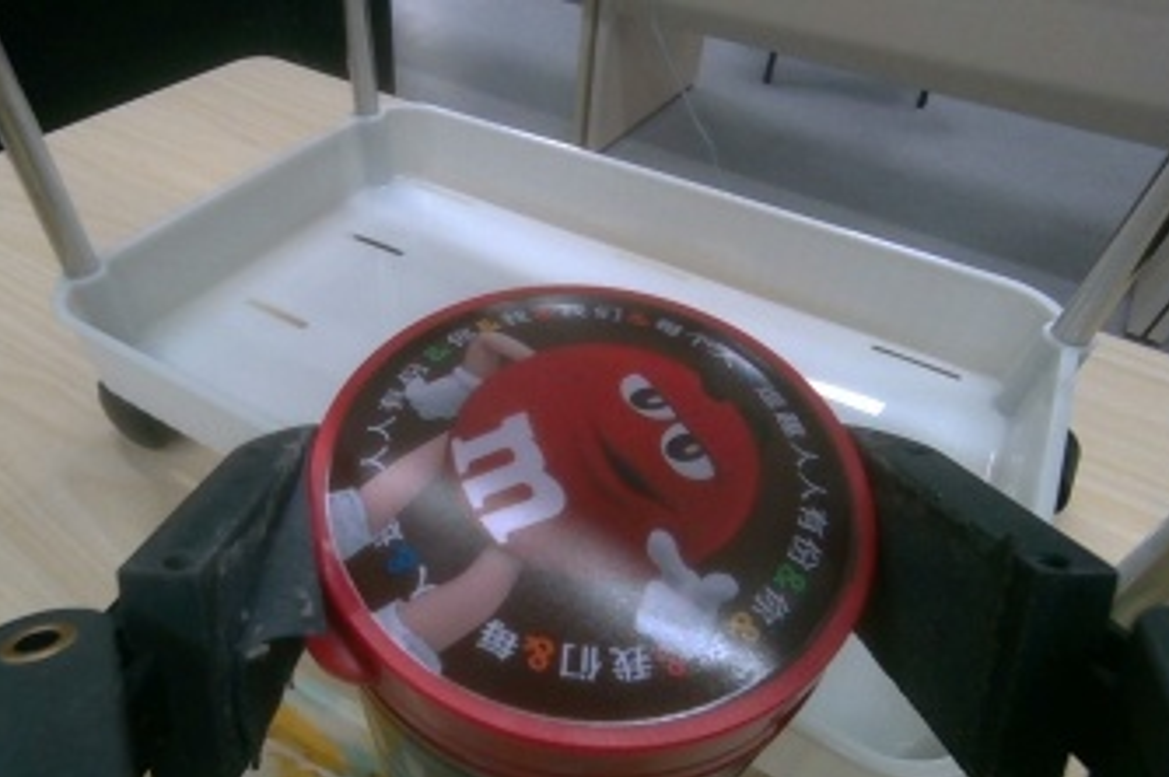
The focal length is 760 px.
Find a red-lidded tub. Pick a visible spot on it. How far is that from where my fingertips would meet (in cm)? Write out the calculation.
Where the fingertips would meet: at (566, 464), depth: about 11.2 cm
Red-lidded tub: at (593, 505), depth: about 8.2 cm
Ahead = object depth - fingertip depth = 8.2 - 11.2 = -3.0 cm
Right of the fingertips: about 0.0 cm
Down from the fingertips: about 0.3 cm
Total distance = sqrt(ahead^2 + right^2 + down^2) = sqrt((-3.0)^2 + 0.0^2 + 0.3^2) = 3.0 cm
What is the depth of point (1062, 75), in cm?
134.8
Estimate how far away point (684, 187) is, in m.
0.328
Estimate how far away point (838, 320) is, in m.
0.319
